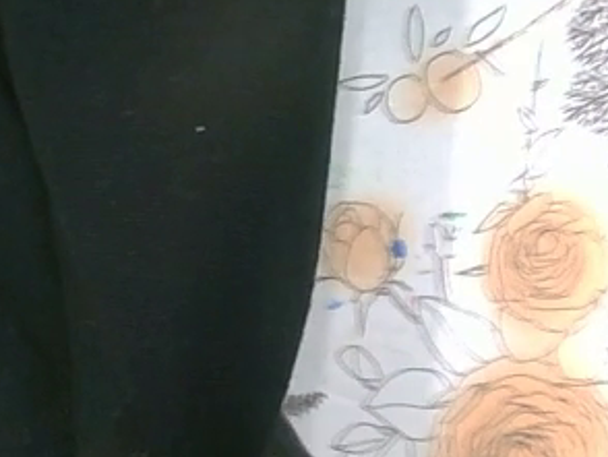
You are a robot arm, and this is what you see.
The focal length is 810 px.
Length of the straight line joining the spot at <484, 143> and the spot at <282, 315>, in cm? 6.3 cm
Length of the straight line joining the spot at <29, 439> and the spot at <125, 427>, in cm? 6.3 cm
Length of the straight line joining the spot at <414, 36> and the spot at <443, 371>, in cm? 7.0 cm
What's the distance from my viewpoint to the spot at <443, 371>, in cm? 17.4 cm
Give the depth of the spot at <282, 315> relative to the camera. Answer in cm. 14.1 cm
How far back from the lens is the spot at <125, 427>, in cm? 11.3 cm
